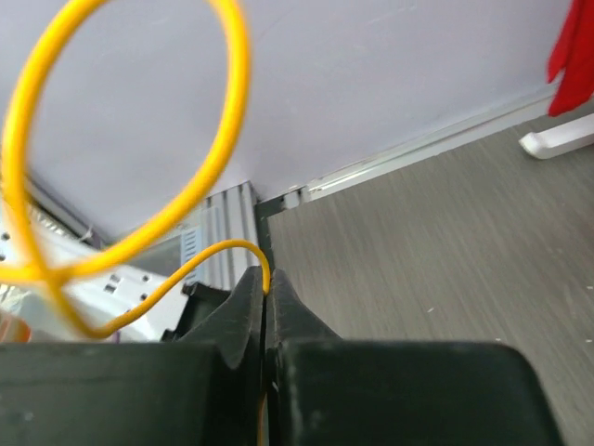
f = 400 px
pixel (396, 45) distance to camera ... 55 centimetres
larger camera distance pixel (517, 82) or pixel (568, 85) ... Pixel (517, 82)
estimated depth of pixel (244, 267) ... 57 centimetres
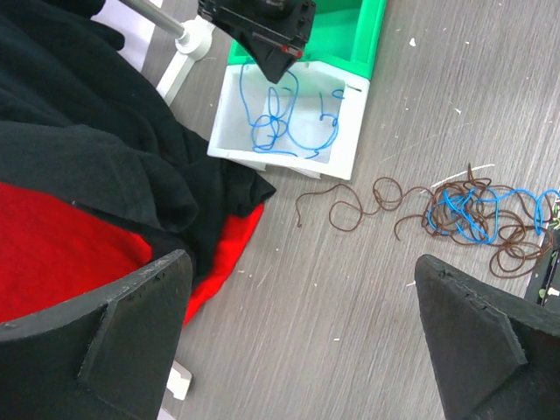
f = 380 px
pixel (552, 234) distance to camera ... 34 centimetres
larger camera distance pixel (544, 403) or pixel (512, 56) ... Pixel (512, 56)
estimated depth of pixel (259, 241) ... 52 centimetres
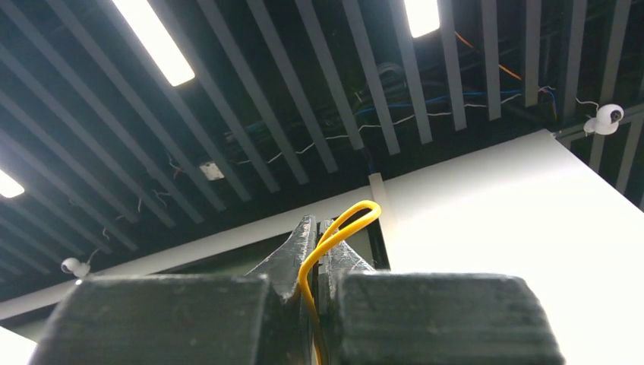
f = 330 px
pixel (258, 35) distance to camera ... 103 centimetres
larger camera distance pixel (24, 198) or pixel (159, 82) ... Pixel (24, 198)
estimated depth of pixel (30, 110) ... 119 centimetres
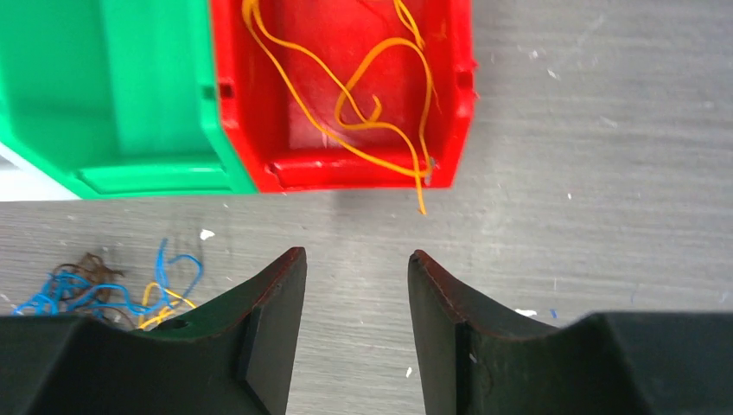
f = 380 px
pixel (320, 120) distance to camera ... 25 centimetres
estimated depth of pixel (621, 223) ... 25 centimetres
